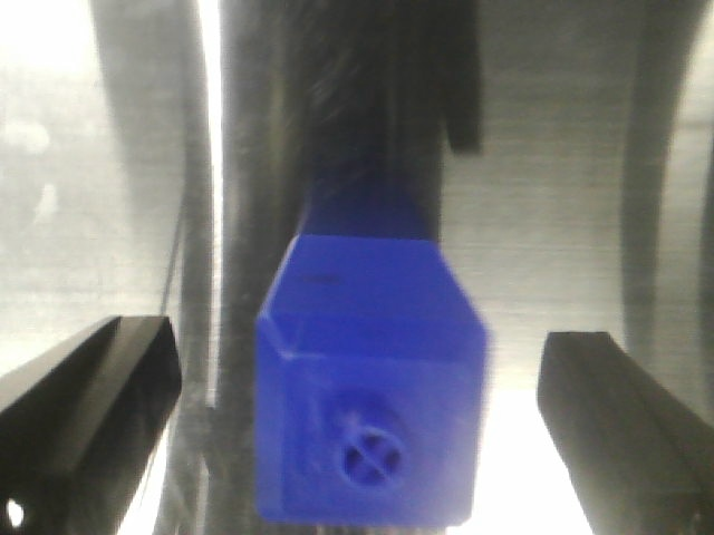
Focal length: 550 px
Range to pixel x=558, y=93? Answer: Roughly 17 cm
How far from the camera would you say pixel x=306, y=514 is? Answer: Roughly 11 cm
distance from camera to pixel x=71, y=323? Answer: Roughly 19 cm
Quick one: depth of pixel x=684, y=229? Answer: Roughly 18 cm
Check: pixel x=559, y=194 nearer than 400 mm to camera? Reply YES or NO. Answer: YES
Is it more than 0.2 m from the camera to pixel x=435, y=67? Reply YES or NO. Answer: NO
